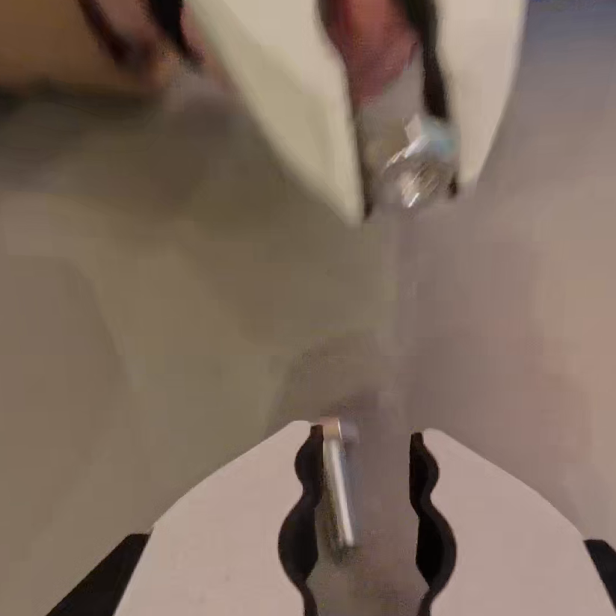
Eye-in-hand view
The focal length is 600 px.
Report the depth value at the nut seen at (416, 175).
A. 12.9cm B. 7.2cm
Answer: A.
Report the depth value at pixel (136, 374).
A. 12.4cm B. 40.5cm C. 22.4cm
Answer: C.
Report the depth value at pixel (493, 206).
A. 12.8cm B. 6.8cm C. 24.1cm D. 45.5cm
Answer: C.
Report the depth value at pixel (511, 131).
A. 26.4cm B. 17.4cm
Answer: A.
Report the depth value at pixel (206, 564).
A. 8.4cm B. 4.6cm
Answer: A.
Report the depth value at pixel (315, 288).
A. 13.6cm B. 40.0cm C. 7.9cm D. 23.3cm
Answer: D.
